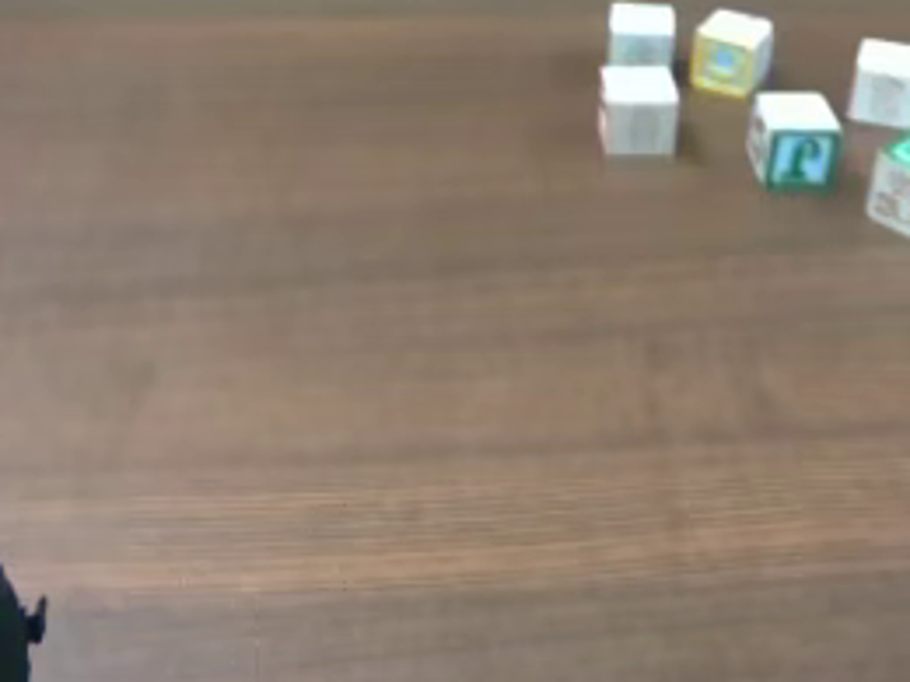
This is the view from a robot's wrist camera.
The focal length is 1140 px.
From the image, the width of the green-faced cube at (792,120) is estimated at four centimetres.
